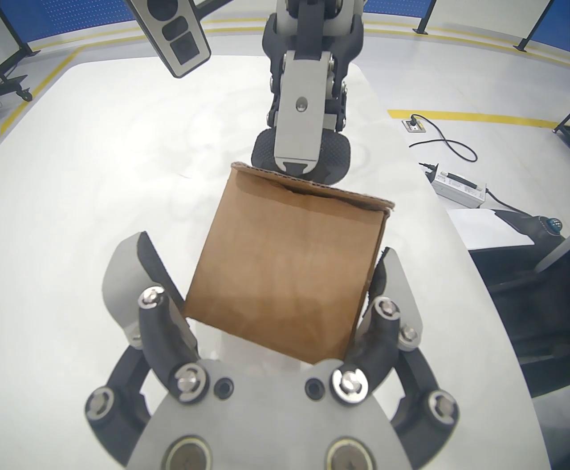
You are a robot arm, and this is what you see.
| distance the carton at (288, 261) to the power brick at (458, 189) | 124 cm. |
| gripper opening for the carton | 8 cm. |
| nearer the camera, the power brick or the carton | The carton. |
